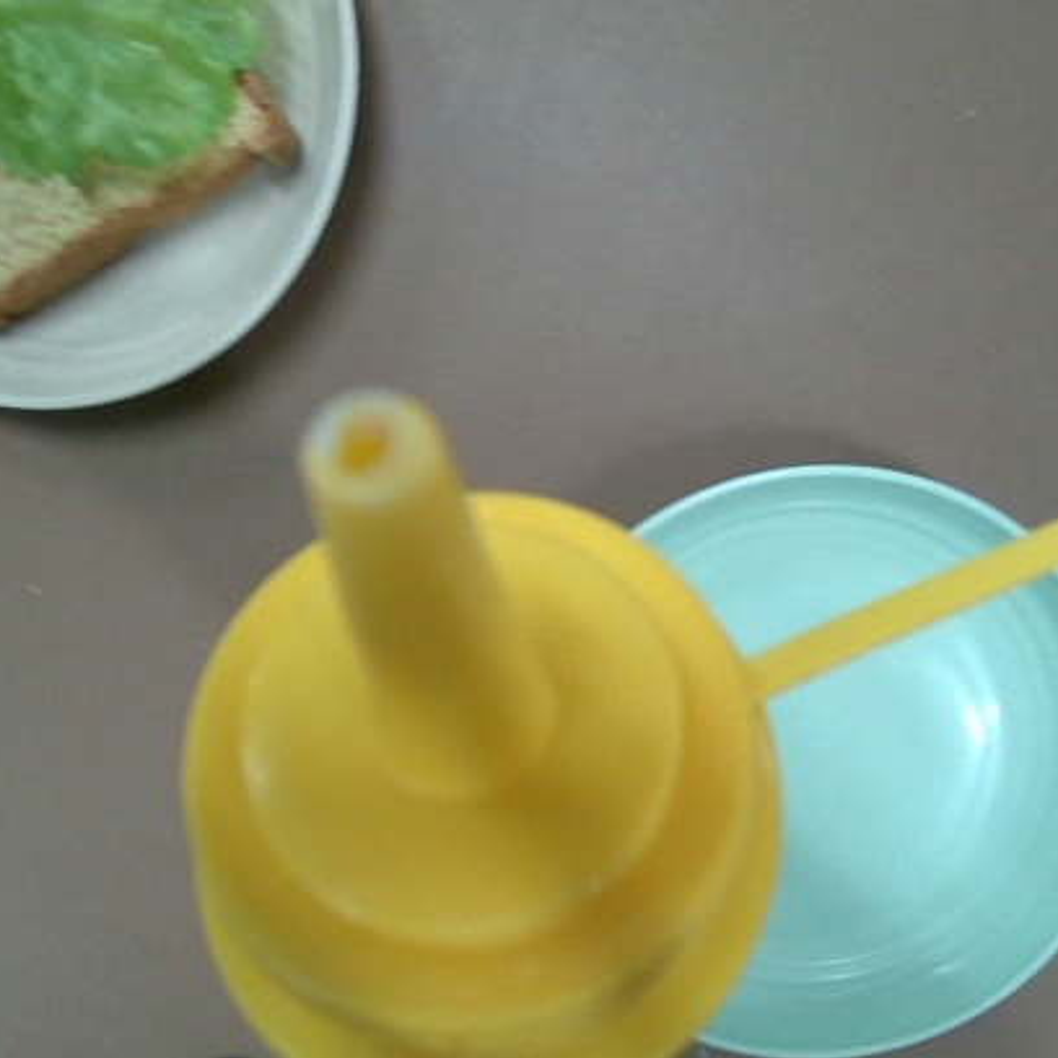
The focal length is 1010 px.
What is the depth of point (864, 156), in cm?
30.7
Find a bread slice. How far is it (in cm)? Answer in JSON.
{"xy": [11, 239], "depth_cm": 29.5}
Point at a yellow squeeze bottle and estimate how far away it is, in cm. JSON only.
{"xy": [478, 766], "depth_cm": 7.0}
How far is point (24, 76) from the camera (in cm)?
26.9
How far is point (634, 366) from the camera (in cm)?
32.1
